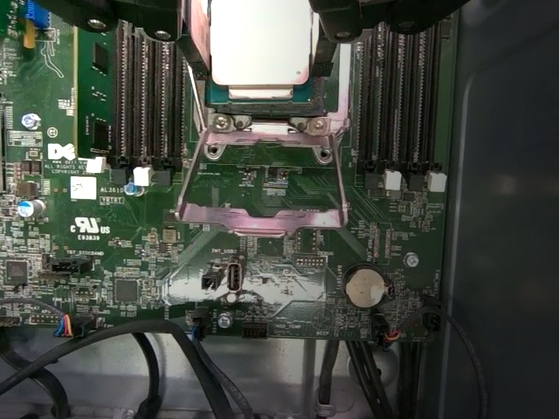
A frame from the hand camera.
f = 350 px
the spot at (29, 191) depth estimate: 17.3 cm
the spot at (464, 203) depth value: 16.3 cm
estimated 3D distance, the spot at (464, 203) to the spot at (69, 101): 20.0 cm
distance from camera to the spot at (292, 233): 17.6 cm
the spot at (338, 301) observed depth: 17.9 cm
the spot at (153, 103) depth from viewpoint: 16.9 cm
